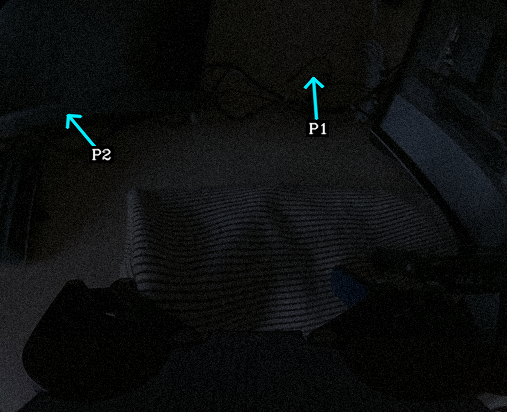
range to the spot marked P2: 0.144 m
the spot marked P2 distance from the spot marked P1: 0.378 m
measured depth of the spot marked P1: 0.367 m
